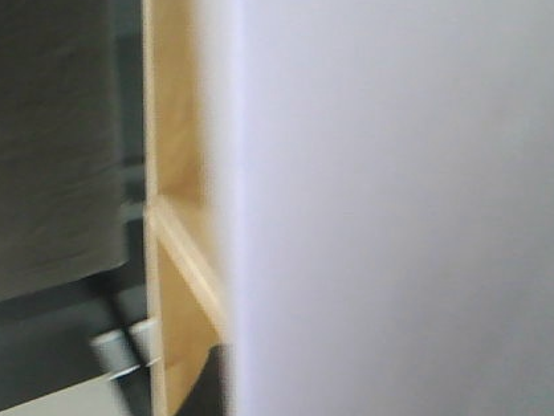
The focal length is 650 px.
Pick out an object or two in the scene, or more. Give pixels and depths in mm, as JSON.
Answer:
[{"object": "white paper", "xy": [447, 248], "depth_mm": 103}]

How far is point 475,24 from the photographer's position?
99 mm

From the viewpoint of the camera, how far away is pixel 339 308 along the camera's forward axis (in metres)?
0.108

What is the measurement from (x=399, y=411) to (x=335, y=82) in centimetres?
5.3

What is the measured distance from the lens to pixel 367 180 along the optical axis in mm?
100

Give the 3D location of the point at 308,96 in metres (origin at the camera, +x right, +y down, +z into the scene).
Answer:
(0.005, -0.017, 0.101)

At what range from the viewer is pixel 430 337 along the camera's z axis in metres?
0.103

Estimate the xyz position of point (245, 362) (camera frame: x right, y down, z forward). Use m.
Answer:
(-0.005, 0.025, 0.105)

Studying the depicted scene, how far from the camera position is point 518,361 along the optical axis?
107 mm

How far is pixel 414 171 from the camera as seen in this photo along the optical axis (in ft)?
0.320

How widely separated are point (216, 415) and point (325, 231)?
1.39 inches

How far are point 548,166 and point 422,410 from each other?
0.043 meters

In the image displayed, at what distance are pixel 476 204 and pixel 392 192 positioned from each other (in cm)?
1.4

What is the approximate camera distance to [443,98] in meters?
0.100

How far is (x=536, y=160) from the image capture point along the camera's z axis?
102 mm
